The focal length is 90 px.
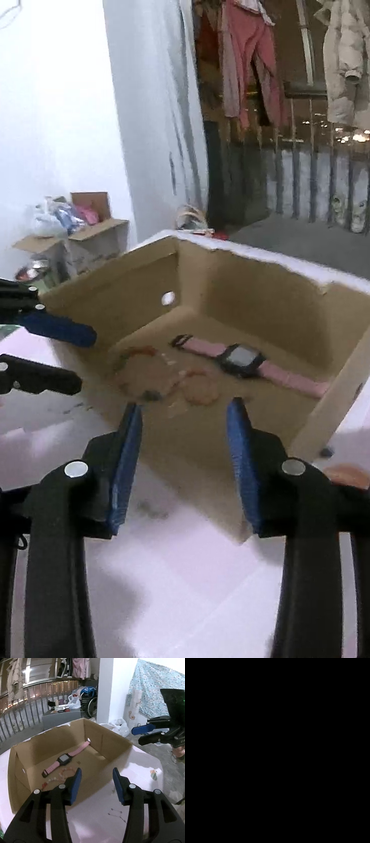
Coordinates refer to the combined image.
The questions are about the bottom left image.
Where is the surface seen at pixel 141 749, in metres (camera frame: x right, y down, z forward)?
(0.667, -0.011, 1.061)

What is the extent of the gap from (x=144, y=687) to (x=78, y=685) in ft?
5.52

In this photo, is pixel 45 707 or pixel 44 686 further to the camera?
pixel 45 707

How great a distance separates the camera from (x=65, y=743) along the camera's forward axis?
324 mm

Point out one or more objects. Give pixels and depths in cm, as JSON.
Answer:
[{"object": "pink desk", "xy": [93, 816], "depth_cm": 16.4}, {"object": "watch", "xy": [64, 758], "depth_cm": 28.2}]

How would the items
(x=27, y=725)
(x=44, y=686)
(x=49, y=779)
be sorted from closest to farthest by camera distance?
(x=49, y=779) < (x=44, y=686) < (x=27, y=725)

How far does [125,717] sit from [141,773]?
1.46 meters

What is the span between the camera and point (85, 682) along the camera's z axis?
173.0 centimetres

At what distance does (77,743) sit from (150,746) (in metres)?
1.22

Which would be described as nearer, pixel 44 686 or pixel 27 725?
pixel 44 686

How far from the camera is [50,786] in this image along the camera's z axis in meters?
0.22

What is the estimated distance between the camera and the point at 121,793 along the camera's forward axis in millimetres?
66

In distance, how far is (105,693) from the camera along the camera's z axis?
1.10 meters

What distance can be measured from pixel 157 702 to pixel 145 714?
0.32 metres

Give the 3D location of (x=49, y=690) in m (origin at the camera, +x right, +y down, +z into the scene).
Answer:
(-1.015, -1.390, 1.499)

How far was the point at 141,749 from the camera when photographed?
1.07 metres

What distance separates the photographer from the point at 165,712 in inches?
36.88

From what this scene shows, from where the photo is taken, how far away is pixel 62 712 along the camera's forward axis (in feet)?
3.29
